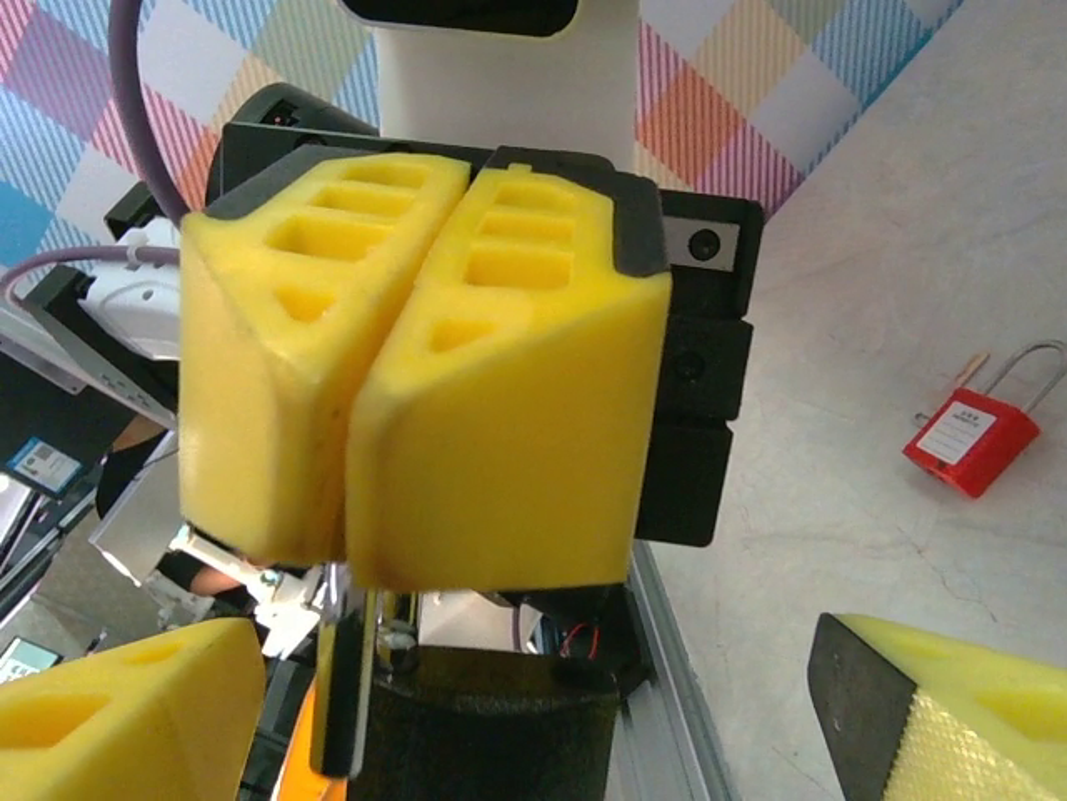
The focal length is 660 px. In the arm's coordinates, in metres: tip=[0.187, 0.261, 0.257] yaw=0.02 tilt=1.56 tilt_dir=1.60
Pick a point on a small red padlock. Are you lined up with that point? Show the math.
Small red padlock: pixel (976, 434)
Spot straight below the gripper: below the image
Error right in the image ≈ 0.074 m
Error up in the image ≈ 0.210 m
Image right, in the arm's axes = (cos(yaw), sin(yaw)) = (cos(0.02), sin(0.02)) = (1.000, 0.020)
Image up, in the arm's axes = (-sin(yaw), cos(yaw)) = (-0.020, 1.000)
Move = error right × image right + error up × image up = 0.074 × (1.000, 0.020) + 0.210 × (-0.020, 1.000) = (0.070, 0.211) m
Target = tip + move = (0.187, 0.261) + (0.070, 0.211) = (0.257, 0.472) m
Length of the move = √(0.070² + 0.211²) = 0.222 m
Lined up (within 0.02 m)? 0.222 ≥ 0.02, so no
